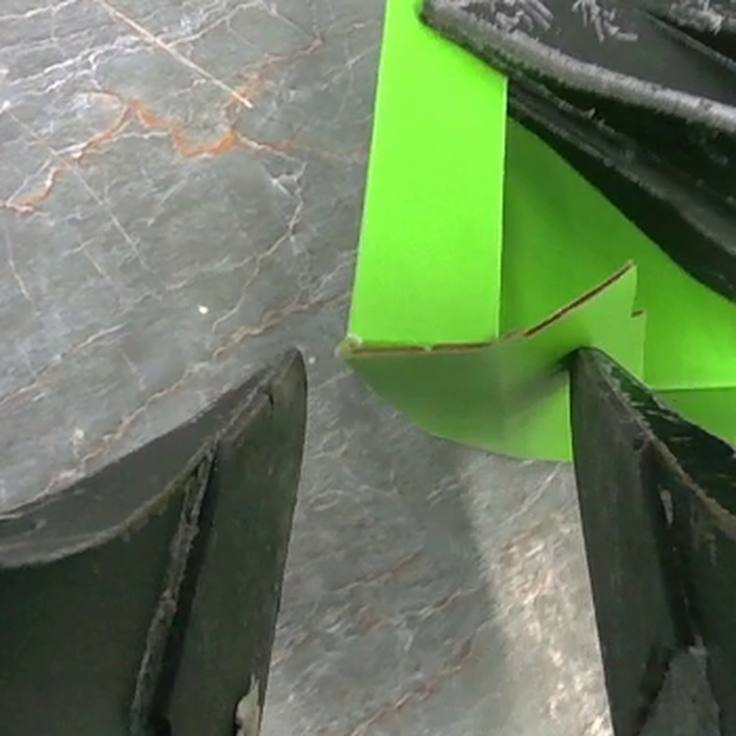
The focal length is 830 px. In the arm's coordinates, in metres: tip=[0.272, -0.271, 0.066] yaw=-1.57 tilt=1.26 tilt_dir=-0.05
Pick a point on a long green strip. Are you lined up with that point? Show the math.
Long green strip: at (427, 272)
Spot straight below the gripper: (435, 376)
Offset right in the image ~ -0.004 m
Offset up in the image ~ 0.012 m
Image right, in the arm's axes = (cos(yaw), sin(yaw)) = (cos(-1.57), sin(-1.57)) = (0.001, -1.000)
Image up, in the arm's axes = (-sin(yaw), cos(yaw)) = (1.000, 0.001)
Move = offset right * image right + offset up * image up = -0.004 * (0.001, -1.000) + 0.012 * (1.000, 0.001) = (0.012, 0.004) m
Goal = tip + move = (0.272, -0.271) + (0.012, 0.004) = (0.284, -0.267) m
Length of the move = sqrt(0.012**2 + 0.004**2) = 0.013 m
Lined up (within 0.02 m)? 0.013 < 0.02, so yes
